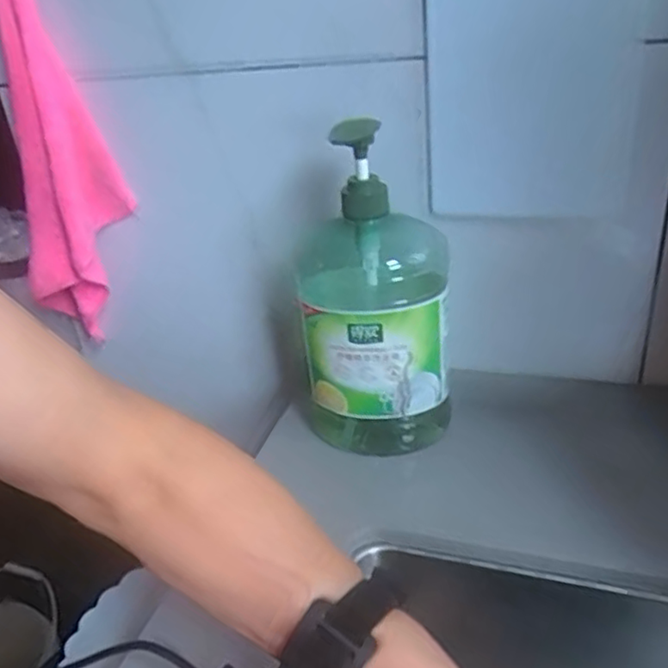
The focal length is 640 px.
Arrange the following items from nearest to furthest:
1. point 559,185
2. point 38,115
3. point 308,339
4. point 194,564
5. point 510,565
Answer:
point 194,564, point 510,565, point 308,339, point 38,115, point 559,185

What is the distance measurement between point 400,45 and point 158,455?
36.0 cm

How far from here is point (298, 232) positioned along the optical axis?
1.875 feet

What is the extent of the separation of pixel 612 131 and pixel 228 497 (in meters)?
0.498

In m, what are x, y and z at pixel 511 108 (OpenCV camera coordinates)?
(0.186, -0.235, 0.664)

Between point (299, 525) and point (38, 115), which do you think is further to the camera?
point (38, 115)

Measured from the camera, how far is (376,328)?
0.489 m

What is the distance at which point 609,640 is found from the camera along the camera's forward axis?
460 mm

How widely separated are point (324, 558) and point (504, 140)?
1.800 feet

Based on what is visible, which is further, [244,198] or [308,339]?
[244,198]

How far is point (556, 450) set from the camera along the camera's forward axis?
22.25 inches

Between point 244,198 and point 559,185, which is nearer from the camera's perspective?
point 244,198

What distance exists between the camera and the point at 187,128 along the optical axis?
23.27 inches

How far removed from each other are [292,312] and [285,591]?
0.336 meters

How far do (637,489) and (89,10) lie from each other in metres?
0.631

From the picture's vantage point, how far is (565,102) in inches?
23.81

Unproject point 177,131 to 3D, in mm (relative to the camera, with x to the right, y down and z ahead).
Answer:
(-147, -190, 597)

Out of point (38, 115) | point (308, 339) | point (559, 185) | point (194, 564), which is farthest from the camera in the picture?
point (559, 185)

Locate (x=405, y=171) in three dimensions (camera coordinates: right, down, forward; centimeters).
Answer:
(6.1, -13.9, 54.3)

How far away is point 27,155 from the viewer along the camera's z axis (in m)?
0.602

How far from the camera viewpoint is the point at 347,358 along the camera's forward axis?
509 millimetres

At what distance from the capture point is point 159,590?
1.851 feet

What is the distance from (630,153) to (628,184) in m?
0.049
